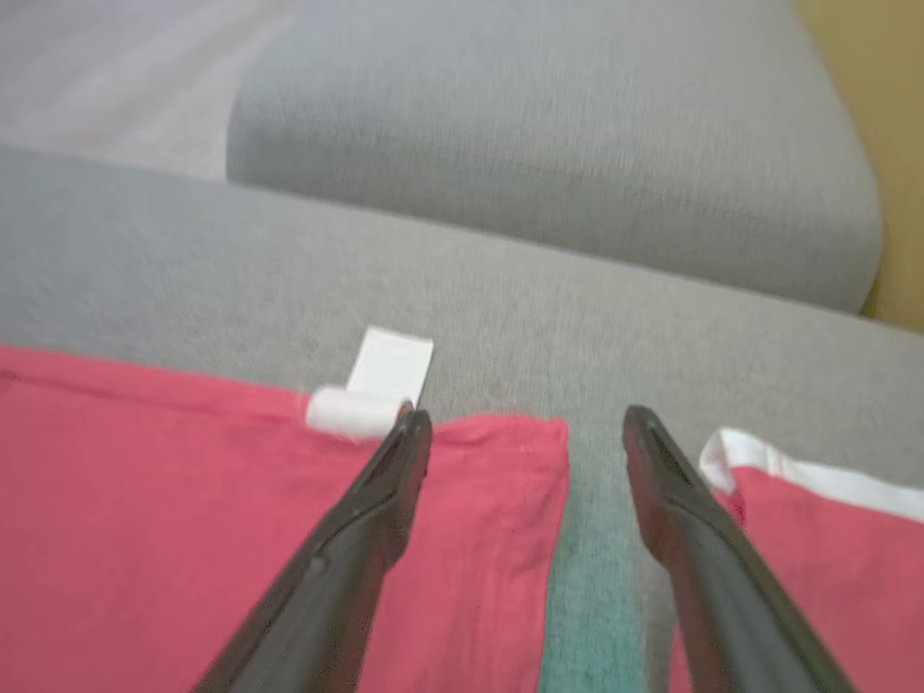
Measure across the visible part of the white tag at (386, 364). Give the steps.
True span: about 2.7 cm
Edges: (356, 357), (426, 374)
Span in pixels = sqrt((426 - 356)^2 + (374 - 357)^2) = 72 px
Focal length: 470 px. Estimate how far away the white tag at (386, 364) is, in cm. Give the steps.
Depth = focal length * true span / span in pixels = 470 * 2.7 / 72 = 17.6 cm
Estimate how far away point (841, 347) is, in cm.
24.3
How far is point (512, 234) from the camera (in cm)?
36.1
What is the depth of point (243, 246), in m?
0.21
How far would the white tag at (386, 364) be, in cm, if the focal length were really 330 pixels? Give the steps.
Depth = focal length * true span / span in pixels = 330 * 2.7 / 72 = 12.4 cm
